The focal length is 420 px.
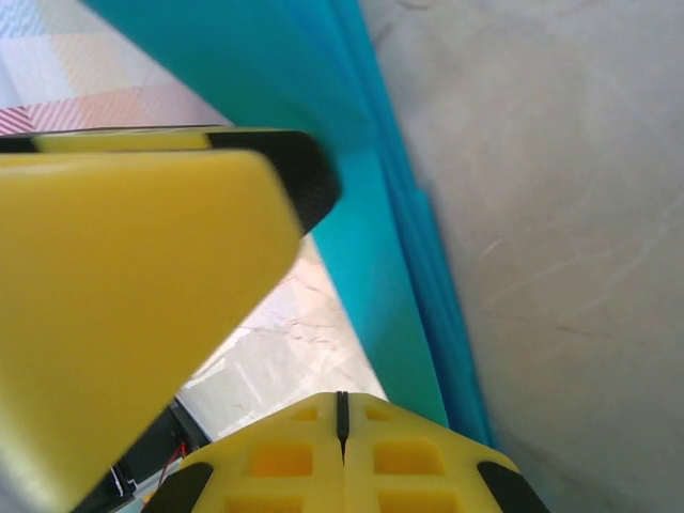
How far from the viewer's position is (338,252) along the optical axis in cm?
8.8

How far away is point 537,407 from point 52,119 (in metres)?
0.469

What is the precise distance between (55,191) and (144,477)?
470 mm

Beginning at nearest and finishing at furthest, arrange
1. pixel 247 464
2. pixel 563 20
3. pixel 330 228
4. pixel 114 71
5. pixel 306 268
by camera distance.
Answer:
1. pixel 563 20
2. pixel 247 464
3. pixel 330 228
4. pixel 306 268
5. pixel 114 71

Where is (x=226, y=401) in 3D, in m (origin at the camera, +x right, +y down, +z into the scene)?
(-0.068, 0.088, 0.256)

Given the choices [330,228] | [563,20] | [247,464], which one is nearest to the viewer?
[563,20]

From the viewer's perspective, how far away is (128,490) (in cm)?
40.5

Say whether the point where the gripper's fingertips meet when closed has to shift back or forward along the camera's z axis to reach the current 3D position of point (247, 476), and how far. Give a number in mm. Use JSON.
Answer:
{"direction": "back", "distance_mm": 32}

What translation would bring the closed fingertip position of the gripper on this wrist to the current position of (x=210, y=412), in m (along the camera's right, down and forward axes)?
(-0.099, 0.083, 0.227)

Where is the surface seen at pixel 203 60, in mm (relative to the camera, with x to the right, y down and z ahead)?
(-28, -42, 89)

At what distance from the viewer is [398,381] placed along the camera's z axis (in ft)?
0.296

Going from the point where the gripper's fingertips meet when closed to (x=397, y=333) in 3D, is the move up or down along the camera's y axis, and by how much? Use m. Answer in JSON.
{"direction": "up", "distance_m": 0.020}

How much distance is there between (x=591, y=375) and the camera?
5.7 cm

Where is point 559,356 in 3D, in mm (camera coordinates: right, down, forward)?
(32, 14, 60)

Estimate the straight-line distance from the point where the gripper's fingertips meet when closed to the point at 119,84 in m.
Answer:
0.169

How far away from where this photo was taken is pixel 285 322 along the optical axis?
135 millimetres

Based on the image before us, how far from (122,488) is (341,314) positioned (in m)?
0.418

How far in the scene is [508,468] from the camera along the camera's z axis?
0.060 metres

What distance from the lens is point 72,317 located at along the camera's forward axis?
40mm

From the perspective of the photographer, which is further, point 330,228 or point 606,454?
point 330,228

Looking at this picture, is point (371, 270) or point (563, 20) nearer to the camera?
point (563, 20)

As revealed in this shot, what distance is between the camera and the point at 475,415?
0.251ft

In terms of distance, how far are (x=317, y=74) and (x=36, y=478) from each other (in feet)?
0.215

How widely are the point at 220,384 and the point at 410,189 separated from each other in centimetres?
21.6

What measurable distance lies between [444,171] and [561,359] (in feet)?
0.106

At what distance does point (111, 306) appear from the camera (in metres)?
0.042
